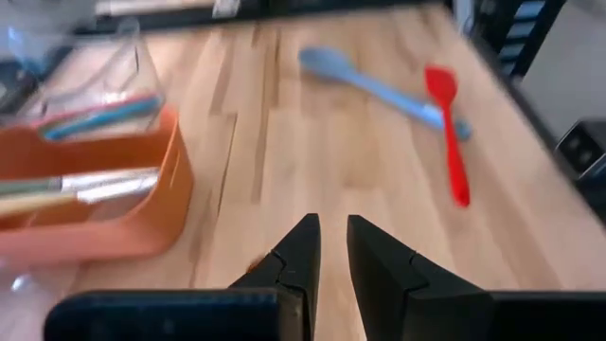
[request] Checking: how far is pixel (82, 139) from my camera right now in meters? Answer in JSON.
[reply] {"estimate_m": 0.338}
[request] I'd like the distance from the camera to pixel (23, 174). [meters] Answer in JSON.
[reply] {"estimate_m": 0.341}
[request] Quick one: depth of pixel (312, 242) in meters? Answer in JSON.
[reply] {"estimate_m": 0.081}
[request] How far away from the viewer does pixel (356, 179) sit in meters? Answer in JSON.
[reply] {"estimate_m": 0.337}
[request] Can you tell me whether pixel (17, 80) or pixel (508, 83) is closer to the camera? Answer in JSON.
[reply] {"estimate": "pixel (508, 83)"}
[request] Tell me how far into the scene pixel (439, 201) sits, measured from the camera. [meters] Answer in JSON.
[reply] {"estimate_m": 0.310}
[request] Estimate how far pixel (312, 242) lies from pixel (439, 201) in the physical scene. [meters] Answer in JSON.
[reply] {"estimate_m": 0.265}
